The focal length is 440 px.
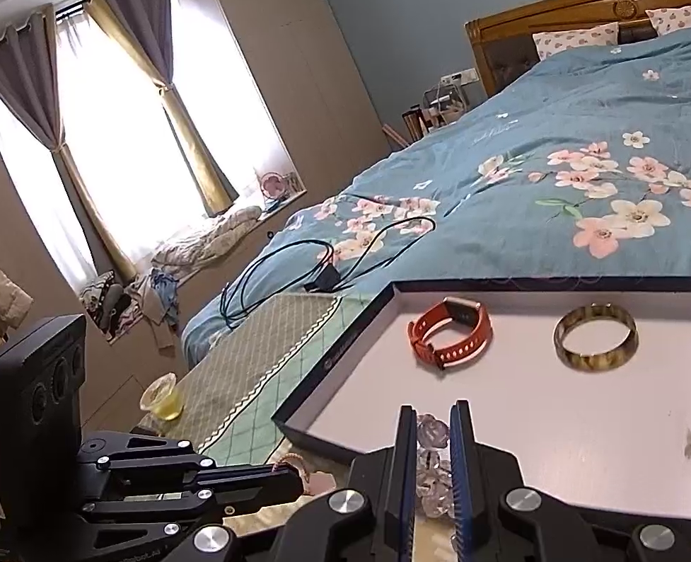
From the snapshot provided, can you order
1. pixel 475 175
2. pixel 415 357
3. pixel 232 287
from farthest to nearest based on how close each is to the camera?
pixel 232 287 > pixel 475 175 > pixel 415 357

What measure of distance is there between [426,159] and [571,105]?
0.47 m

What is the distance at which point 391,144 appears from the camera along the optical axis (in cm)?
301.6

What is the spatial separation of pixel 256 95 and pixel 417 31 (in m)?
1.06

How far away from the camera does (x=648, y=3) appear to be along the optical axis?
1.32 metres

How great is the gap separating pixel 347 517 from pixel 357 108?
3053 millimetres

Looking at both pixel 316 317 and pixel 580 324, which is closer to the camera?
pixel 580 324

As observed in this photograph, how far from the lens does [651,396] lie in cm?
20.6

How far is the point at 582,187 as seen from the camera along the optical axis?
582 millimetres

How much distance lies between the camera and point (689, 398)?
18.9 cm

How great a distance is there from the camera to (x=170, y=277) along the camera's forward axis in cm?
216.0

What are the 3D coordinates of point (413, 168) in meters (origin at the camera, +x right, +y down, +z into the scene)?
(0.198, -0.345, 1.283)

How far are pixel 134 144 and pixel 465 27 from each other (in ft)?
6.61

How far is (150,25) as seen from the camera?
7.168 ft

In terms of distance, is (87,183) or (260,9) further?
(260,9)

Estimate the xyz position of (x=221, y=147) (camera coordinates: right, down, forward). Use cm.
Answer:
(-80.7, -84.0, 260.2)

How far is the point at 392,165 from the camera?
136.6 cm

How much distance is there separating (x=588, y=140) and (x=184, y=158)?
7.758 ft

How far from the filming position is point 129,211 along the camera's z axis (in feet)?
7.59

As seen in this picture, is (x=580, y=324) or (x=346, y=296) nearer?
(x=580, y=324)

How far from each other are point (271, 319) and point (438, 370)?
29.1 centimetres

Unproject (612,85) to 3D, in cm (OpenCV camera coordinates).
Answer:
(83.5, -67.1, 112.7)

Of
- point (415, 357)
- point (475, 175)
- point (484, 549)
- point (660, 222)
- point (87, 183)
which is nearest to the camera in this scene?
point (484, 549)
